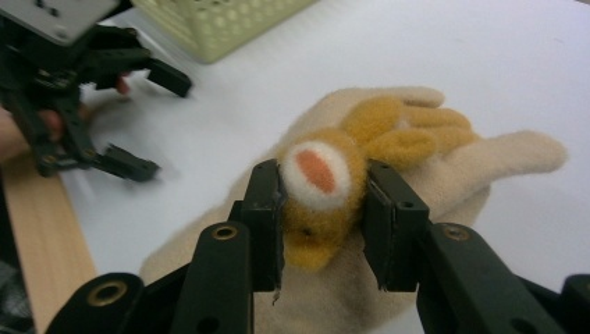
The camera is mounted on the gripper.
<question>What is the true 3D distance from the surface at column 505, row 80 to the surface at column 244, row 163?</question>
<answer>9.4 inches.</answer>
<question>Which sits closer to the camera, the surface at column 162, row 170 or the surface at column 227, row 247, in this frame?</question>
<answer>The surface at column 227, row 247.</answer>
<question>Tell me whether the surface at column 317, row 56 is closer to the camera than the surface at column 317, row 251. (yes/no)</question>
<answer>No.</answer>
<question>Using depth, how far is the surface at column 162, row 170 from the surface at column 317, row 56?</question>
<answer>7.3 inches.</answer>
<question>Estimate the distance that separates the surface at column 372, row 134 and the surface at column 317, row 251.</question>
<answer>2.4 inches.</answer>
<question>Given the surface at column 505, row 80 and the surface at column 372, row 134, return the one farther from the camera.</question>
<answer>The surface at column 505, row 80.</answer>
